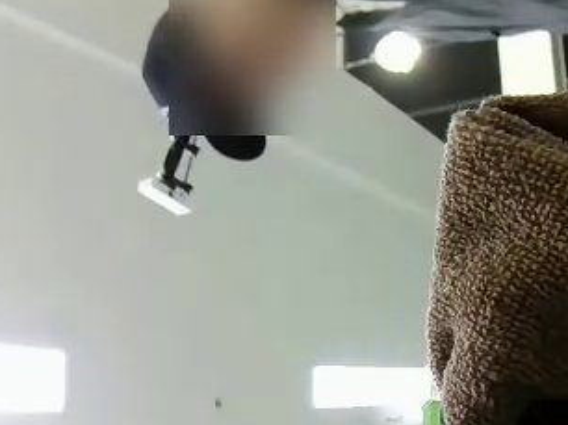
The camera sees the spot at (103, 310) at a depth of 1.95 m.
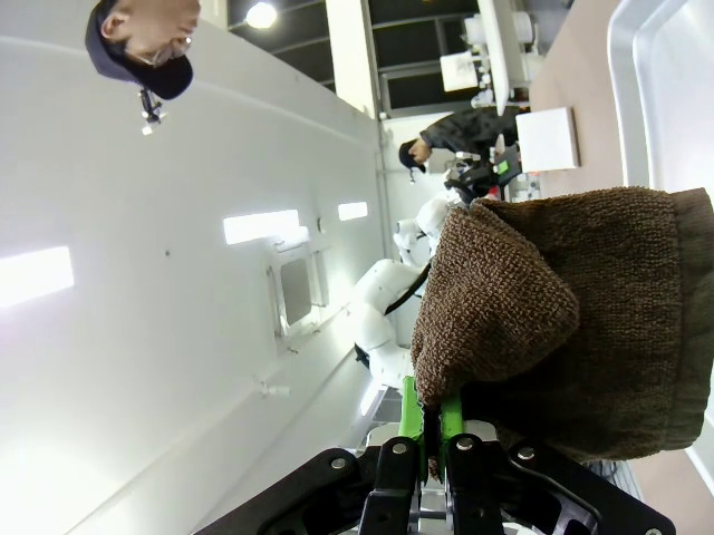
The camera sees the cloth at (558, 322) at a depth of 0.11 m.
